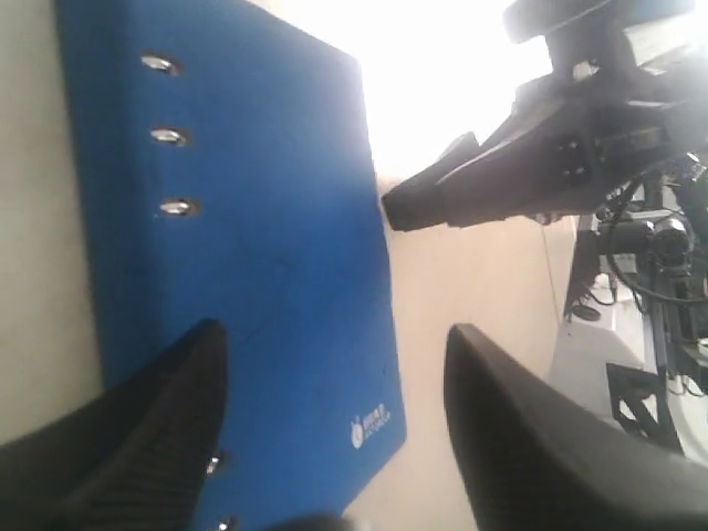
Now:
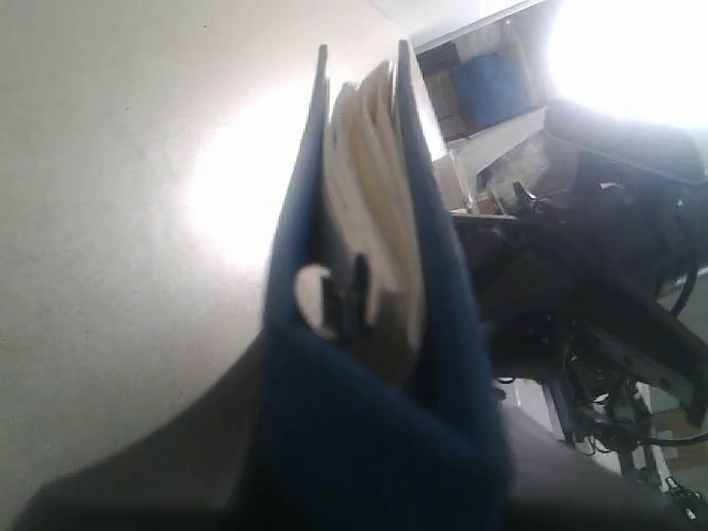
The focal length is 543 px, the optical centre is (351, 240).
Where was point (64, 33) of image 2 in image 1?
out of view
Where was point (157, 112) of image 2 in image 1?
out of view
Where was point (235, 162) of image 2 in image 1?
out of view
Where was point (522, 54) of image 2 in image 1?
out of view
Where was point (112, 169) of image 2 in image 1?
out of view
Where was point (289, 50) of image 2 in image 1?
out of view
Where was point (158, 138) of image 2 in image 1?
out of view
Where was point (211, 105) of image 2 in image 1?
out of view
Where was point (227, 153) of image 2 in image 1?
out of view
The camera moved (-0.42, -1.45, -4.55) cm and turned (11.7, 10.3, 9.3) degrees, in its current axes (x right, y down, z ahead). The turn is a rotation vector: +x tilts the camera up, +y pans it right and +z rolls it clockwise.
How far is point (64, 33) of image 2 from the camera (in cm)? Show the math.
Match in image 1: out of view, so can't triangulate
Depth by eye ≈ 23.5 cm
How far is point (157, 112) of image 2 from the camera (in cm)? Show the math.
Match in image 1: out of view, so can't triangulate
Depth by eye ≈ 28.1 cm
